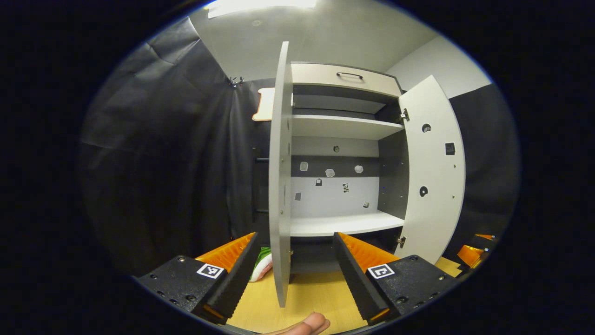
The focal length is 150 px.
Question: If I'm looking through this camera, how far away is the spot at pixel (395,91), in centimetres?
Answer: Around 43.7 centimetres.

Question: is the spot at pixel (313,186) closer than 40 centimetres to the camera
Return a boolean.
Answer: false

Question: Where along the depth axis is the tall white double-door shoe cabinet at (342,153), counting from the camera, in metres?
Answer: Roughly 0.731 metres.

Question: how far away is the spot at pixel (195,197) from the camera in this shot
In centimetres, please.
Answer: The depth is 56.1 centimetres.

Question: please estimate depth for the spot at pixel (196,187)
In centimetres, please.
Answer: The camera is 57.3 centimetres from the spot at pixel (196,187).

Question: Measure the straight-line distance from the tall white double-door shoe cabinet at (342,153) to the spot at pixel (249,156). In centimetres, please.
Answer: Best guess: 52.8 centimetres.

